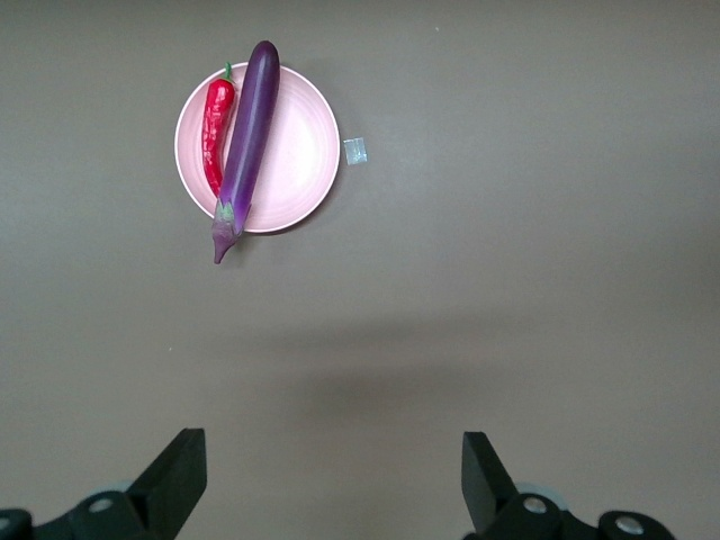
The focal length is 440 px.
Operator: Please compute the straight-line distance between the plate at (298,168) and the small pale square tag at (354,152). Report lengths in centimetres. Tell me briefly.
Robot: 7.1cm or so.
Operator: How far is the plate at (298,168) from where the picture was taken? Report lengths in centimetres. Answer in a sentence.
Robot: The depth is 53.0cm.
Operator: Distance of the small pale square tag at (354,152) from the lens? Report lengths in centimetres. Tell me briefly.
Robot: Estimated at 53.1cm.
